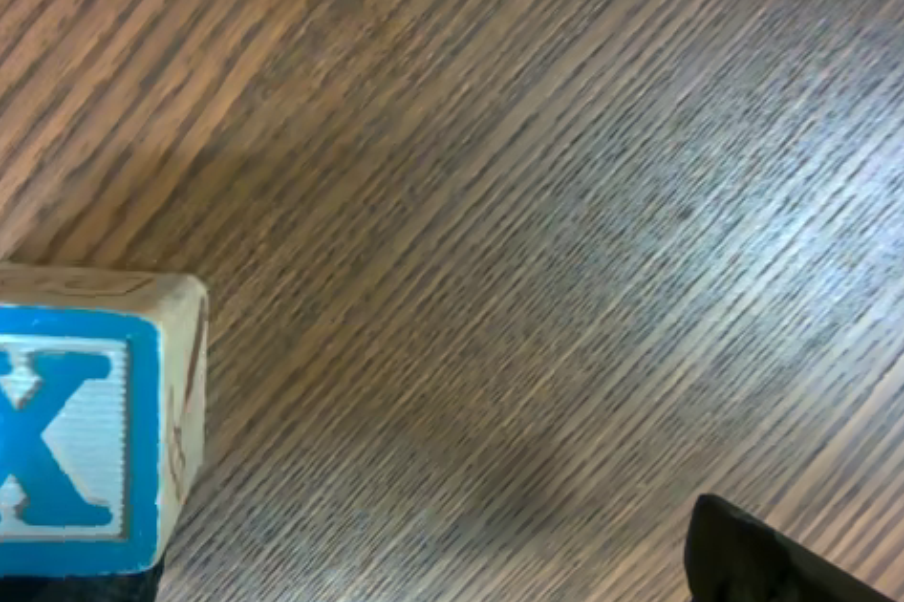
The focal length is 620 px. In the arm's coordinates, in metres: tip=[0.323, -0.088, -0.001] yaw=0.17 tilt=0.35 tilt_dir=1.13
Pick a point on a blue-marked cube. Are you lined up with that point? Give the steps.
Blue-marked cube: at (25, 367)
Where the gripper would land: (413, 495)
Offset right in the picture: about -0.045 m
Offset up in the picture: about 0.032 m
Picture right, in the arm's axes = (cos(yaw), sin(yaw)) = (cos(0.17), sin(0.17)) = (0.986, 0.169)
Picture up, in the arm's axes = (-sin(yaw), cos(yaw)) = (-0.169, 0.986)
Move = offset right * picture right + offset up * picture up = -0.045 * (0.986, 0.169) + 0.032 * (-0.169, 0.986) = (-0.050, 0.024) m
Target = tip + move = (0.323, -0.088) + (-0.050, 0.024) = (0.273, -0.064) m
Length of the move = sqrt((-0.050)^2 + 0.024^2) = 0.055 m
Lined up (within 0.02 m)? 0.055 >= 0.02, so no
